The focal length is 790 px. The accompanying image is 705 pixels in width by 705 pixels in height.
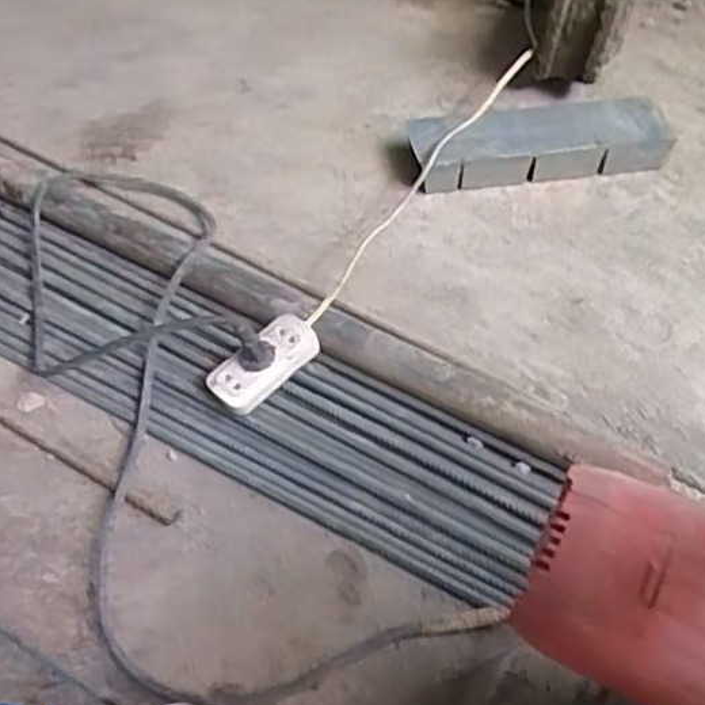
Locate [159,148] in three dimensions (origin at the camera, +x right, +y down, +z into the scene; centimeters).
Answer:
(-27.6, -29.1, 112.3)

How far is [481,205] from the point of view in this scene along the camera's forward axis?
1.04 metres

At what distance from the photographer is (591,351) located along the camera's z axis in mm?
895

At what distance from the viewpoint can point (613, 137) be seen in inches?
41.42

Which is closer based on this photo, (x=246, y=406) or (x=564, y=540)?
(x=564, y=540)

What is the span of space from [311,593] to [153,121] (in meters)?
0.76

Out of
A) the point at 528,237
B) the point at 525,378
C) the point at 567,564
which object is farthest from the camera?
the point at 528,237

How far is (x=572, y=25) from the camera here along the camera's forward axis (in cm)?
109.7

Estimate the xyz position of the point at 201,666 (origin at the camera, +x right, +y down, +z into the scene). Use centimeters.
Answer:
(-12.8, 26.6, 66.9)

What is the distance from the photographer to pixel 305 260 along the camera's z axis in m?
0.98

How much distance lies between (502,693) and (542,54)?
0.88 m

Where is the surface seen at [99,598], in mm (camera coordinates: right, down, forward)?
(-219, 213, 683)

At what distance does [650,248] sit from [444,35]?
54.0 cm

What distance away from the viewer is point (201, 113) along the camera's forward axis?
1.14 m

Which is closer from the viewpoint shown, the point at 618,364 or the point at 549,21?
the point at 618,364

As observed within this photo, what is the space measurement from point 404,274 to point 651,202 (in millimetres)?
363

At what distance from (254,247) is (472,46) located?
535 millimetres

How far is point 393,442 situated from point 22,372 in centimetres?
41.4

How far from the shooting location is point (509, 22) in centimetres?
139.8

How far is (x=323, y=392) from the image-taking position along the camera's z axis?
2.698ft

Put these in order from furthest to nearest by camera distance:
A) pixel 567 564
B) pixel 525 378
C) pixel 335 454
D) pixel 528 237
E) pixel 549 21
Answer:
pixel 549 21 > pixel 528 237 > pixel 525 378 > pixel 335 454 > pixel 567 564

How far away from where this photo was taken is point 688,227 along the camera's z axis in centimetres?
101.8

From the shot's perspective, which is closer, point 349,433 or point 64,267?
point 349,433
